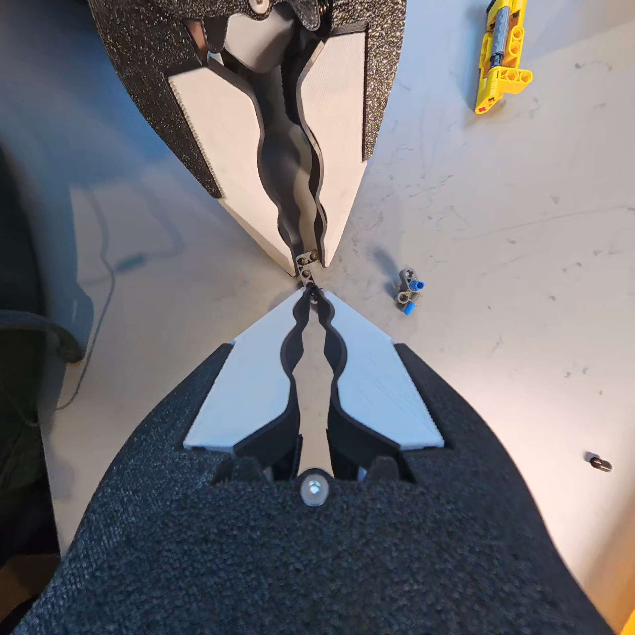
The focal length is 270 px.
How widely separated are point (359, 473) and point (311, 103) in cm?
20.5

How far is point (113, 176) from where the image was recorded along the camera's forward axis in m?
0.167

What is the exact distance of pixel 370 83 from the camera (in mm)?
99

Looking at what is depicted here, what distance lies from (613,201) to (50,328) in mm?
354

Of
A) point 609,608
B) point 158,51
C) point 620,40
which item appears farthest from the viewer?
point 609,608

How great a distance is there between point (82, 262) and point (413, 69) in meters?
0.242

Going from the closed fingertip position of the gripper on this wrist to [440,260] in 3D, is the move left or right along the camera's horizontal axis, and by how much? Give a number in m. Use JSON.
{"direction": "right", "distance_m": 0.081}

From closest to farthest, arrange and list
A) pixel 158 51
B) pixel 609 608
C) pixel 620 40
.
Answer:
pixel 158 51 → pixel 620 40 → pixel 609 608

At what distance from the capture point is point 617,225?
0.176 m

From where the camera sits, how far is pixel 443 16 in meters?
0.163

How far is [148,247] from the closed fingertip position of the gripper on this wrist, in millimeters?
114

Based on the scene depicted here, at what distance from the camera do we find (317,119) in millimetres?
104

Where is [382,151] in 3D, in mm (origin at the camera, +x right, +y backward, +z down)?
(41, -169, -105)

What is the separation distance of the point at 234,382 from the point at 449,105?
0.678 ft

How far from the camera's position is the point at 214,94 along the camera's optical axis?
9.1 centimetres

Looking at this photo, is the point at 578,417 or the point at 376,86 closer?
the point at 376,86

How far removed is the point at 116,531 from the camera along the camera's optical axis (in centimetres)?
4.9

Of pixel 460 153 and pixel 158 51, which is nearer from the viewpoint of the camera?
pixel 158 51

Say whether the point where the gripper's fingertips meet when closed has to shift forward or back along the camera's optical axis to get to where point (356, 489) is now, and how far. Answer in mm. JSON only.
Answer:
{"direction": "back", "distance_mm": 101}

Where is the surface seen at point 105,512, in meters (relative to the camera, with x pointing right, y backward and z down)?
(-0.041, -0.052, 0.038)

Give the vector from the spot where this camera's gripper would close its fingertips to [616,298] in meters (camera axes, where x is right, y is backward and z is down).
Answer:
(0.202, -0.027, 0.001)

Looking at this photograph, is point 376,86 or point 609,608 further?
point 609,608

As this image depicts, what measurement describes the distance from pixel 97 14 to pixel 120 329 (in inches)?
6.01

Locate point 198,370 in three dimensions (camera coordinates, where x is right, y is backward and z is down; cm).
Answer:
(-3.7, -8.3, 1.7)

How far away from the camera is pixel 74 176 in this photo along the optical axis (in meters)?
0.166

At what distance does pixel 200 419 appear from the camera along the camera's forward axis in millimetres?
69

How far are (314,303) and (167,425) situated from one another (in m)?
0.087
